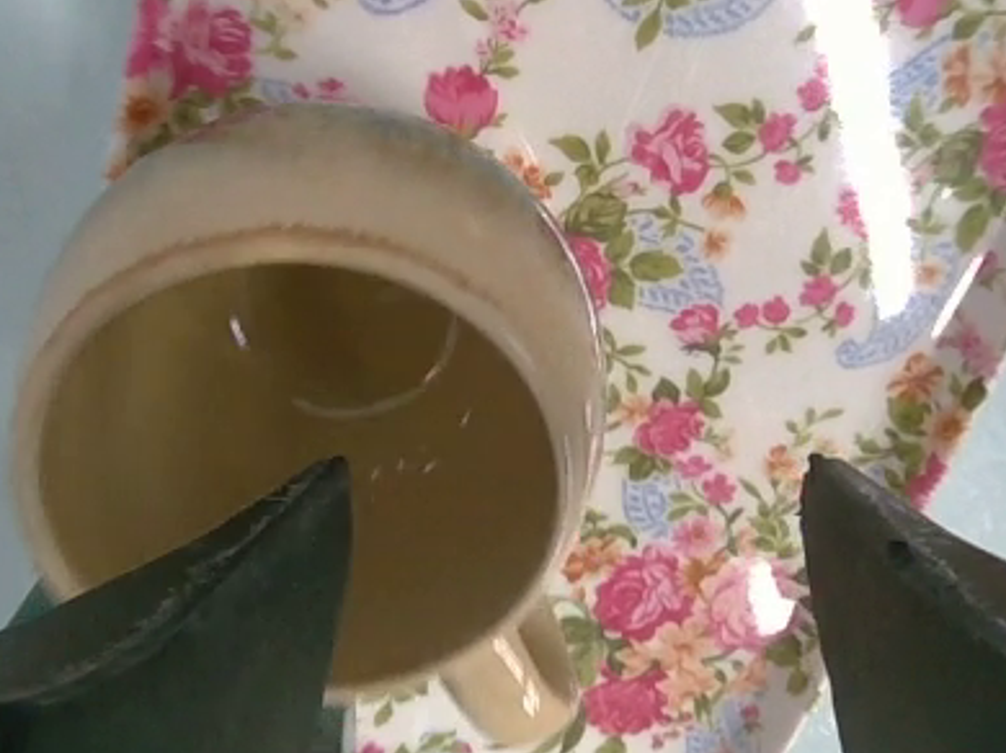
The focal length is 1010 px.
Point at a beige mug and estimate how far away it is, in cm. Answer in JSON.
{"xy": [308, 284], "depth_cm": 22.5}
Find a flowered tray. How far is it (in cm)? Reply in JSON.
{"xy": [818, 29], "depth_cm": 22.6}
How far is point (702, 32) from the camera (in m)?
0.222
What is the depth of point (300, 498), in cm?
12.5
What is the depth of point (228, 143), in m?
0.157
